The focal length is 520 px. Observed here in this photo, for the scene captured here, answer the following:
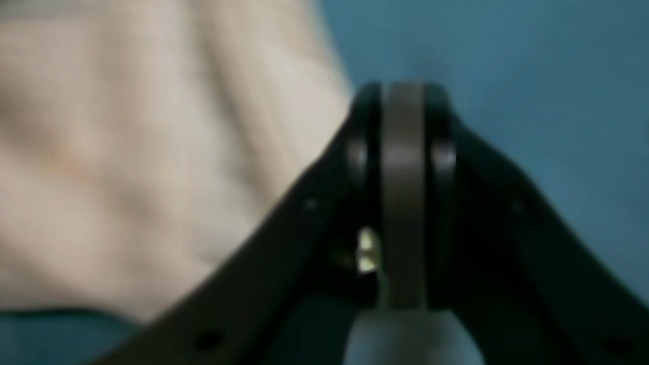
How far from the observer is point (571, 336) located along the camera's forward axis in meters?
0.055

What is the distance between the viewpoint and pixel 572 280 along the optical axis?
63mm

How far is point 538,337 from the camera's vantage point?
63mm

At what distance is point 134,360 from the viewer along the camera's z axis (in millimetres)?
61

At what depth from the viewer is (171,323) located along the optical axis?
66mm

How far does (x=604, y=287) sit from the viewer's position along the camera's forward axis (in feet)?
0.201

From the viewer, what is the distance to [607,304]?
5.9cm

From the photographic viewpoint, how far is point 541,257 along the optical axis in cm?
6.7
